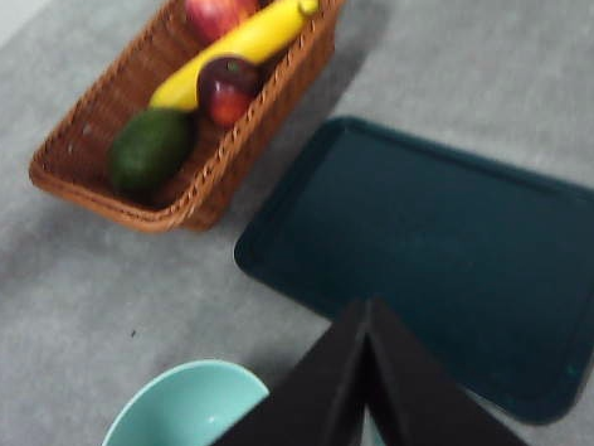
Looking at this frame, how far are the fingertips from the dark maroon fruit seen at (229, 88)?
384 mm.
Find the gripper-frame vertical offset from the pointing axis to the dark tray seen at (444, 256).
124 mm down.
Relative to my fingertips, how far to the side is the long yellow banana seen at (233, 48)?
118 mm left.
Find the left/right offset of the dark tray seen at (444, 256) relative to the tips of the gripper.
56 mm right.
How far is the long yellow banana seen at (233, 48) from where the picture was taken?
509 mm.
